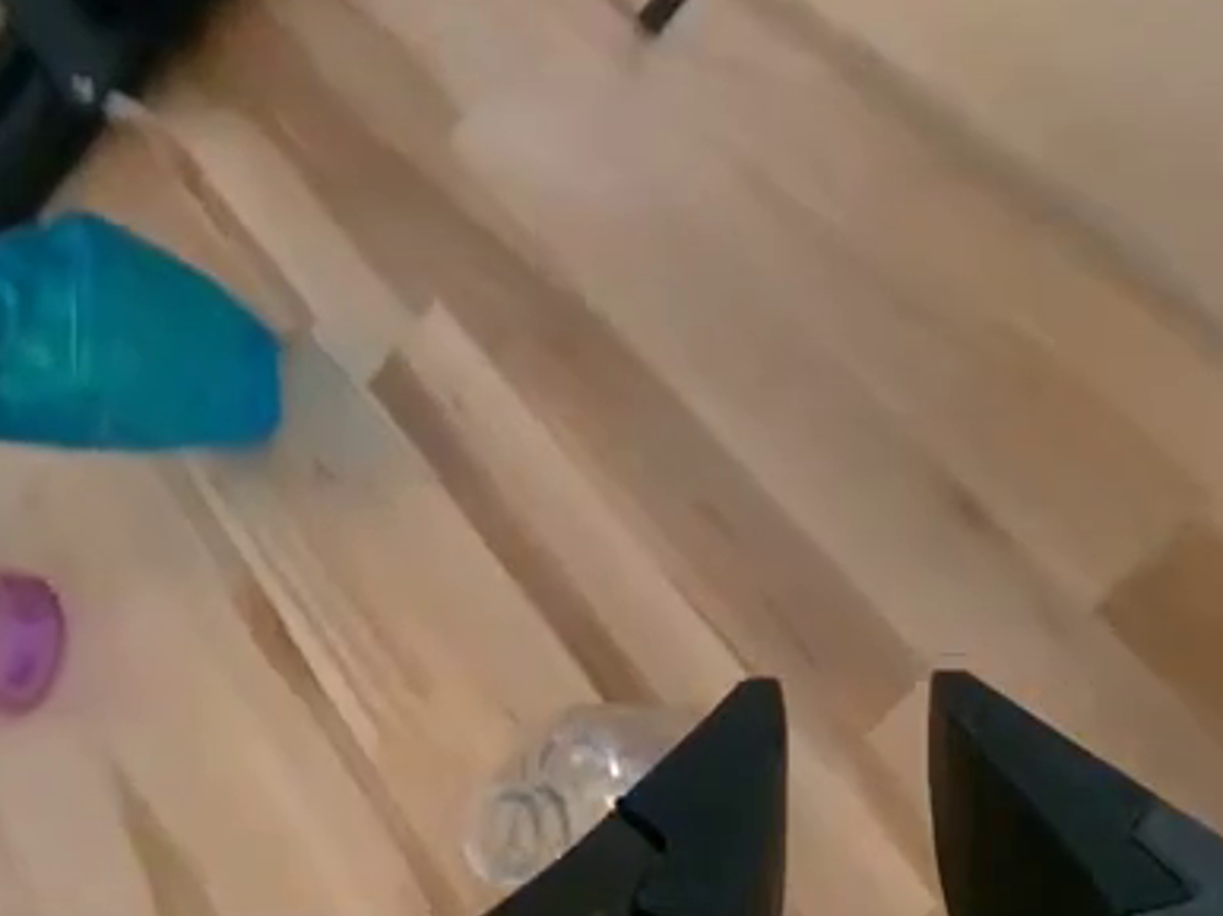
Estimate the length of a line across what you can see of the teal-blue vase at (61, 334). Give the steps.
True size ~ 7.7 cm
Edges: (61, 217), (61, 445)
Size in the image = 445 - 217 = 228 px
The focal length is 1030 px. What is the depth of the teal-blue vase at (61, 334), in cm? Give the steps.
Distance = focal length * true size / size in the image = 1030 * 7.7 / 228 = 34.8 cm
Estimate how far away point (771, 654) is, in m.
0.323
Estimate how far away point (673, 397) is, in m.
0.348
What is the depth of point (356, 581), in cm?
39.1
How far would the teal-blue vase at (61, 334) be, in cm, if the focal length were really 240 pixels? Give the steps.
Distance = focal length * true size / size in the image = 240 * 7.7 / 228 = 8.1 cm
